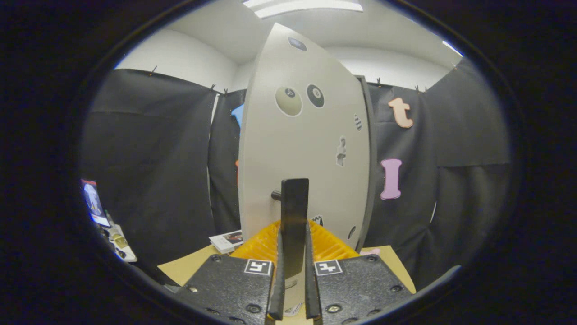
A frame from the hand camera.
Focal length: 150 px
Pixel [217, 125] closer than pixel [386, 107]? No.
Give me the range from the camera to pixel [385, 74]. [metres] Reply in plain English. Approximately 0.960 m.
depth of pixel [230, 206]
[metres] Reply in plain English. I'd say 1.094 m.
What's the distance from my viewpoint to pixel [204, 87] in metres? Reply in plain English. Pixel [204, 87] sits about 0.993 m away.
